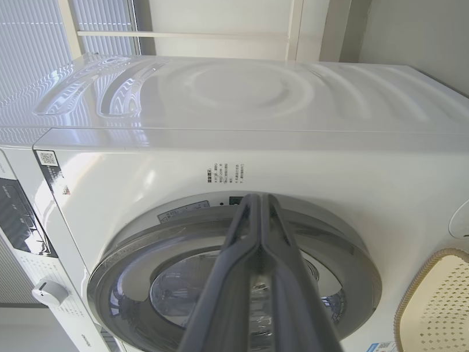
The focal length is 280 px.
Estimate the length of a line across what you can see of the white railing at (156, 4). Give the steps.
Physical size ≈ 78.6 cm
Endpoints: (58, 4), (302, 4)
Apparent size = 302 − 58 = 244 px
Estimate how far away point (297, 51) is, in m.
1.027
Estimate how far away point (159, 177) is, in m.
0.348
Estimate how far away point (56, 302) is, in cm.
41.4
